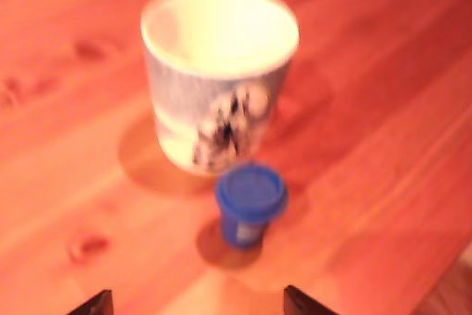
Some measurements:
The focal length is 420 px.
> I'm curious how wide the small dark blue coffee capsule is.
~3 centimeters.
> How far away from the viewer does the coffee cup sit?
~20 centimeters.
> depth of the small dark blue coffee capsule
~20 centimeters.
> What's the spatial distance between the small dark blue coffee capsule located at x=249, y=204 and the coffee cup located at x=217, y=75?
~6 centimeters.
